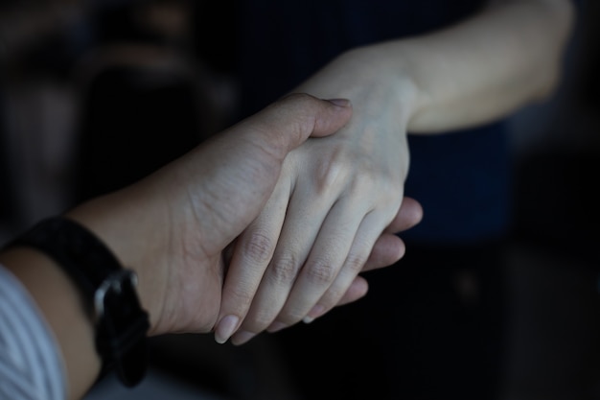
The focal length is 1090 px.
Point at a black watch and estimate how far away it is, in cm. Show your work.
Position in the image: (99, 294)
Edge pixels: (53, 217), (145, 374)
Size in pixels = sqrt((145 - 53)^2 + (374 - 217)^2) = 182 px
True size: about 7.0 cm
Distance from the camera = focal length * true size / size in pixels = 1090 * 7.0 / 182 = 41.9 cm
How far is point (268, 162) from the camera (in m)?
0.47
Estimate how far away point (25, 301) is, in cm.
40.1
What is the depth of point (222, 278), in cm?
47.6
